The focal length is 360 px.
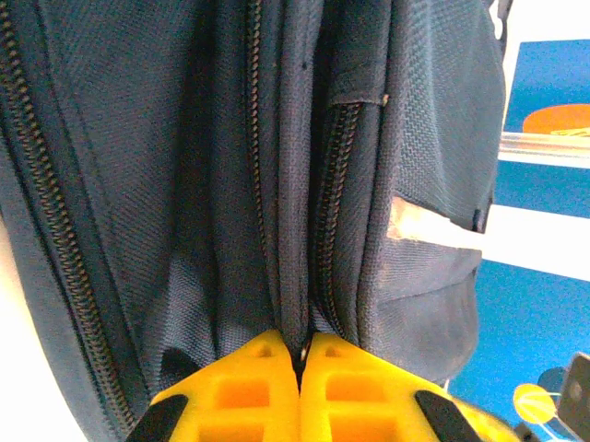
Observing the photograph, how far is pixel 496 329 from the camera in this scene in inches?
26.08

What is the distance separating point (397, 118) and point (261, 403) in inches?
2.55

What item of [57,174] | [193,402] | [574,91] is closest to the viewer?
[193,402]

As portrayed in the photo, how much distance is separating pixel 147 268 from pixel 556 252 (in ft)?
2.511

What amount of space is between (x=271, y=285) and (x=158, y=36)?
0.217 ft

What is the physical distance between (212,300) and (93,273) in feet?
0.111

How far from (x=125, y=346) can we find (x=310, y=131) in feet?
0.258

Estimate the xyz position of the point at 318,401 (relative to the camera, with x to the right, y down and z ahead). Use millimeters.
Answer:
(4, 31, 61)

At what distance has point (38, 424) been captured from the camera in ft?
0.434

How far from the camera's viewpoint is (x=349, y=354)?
0.258 ft

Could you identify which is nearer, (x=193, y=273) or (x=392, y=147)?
(x=392, y=147)

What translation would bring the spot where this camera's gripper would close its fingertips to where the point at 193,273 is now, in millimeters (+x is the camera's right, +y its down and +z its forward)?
(-32, -19, 13)

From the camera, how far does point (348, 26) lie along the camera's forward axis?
7.6cm

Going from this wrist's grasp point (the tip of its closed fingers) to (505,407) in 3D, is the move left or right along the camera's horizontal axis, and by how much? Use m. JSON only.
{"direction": "right", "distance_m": 0.364}

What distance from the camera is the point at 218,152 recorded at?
94 millimetres

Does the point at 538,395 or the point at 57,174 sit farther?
the point at 538,395

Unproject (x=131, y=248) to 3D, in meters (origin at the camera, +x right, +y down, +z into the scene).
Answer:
(-0.043, 0.008, 0.095)

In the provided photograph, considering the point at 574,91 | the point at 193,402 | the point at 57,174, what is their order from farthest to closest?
the point at 574,91, the point at 57,174, the point at 193,402

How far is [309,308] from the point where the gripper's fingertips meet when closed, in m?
0.012

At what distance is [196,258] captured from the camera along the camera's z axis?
0.351 ft

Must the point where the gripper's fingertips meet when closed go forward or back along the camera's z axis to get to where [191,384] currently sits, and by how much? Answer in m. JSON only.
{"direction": "back", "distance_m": 0.026}

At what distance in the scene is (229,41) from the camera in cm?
8.2

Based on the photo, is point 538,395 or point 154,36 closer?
point 154,36

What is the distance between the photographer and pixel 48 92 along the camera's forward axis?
0.076 meters

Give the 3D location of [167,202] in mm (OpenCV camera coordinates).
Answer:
(-35, -5, 99)

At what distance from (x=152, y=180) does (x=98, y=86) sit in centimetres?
2.5

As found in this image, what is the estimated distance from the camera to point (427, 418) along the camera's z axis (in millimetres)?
56
